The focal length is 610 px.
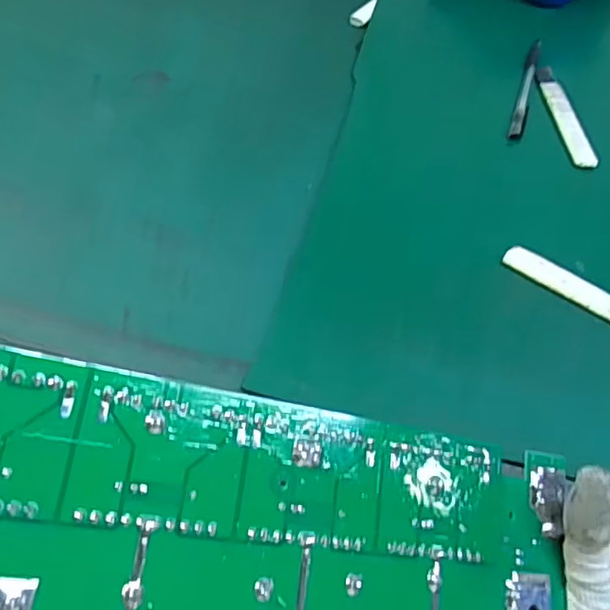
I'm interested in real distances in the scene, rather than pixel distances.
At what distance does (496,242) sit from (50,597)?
1.411ft

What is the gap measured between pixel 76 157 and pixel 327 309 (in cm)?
29.1

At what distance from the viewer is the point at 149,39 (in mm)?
653

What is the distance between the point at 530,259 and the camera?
0.49 metres

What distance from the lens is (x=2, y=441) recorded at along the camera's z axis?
7.60 inches

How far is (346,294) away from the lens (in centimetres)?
48.4

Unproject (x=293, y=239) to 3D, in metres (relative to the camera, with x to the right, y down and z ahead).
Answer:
(-0.010, -0.055, 0.506)

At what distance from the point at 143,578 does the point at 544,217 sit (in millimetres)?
459

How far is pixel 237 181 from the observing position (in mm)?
545

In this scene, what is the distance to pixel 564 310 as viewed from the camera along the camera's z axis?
0.47m

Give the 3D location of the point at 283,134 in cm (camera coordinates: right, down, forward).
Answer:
(-2.1, -16.3, 58.1)

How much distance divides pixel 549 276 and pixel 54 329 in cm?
38.7

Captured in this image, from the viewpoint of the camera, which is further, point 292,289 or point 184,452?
point 292,289

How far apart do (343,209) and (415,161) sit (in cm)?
8.9

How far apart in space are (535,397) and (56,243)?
405 mm

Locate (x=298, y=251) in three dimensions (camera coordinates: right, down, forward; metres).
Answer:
(-0.005, -0.044, 0.499)

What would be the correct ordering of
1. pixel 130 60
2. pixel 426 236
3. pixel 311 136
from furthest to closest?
pixel 130 60 → pixel 311 136 → pixel 426 236

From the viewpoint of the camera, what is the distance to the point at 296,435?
23.8 cm

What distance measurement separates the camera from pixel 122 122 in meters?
0.59

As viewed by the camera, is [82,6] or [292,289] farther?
[82,6]

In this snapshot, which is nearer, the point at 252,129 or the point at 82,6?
the point at 252,129

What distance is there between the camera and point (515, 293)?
481 millimetres

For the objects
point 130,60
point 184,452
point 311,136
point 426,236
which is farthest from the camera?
point 130,60
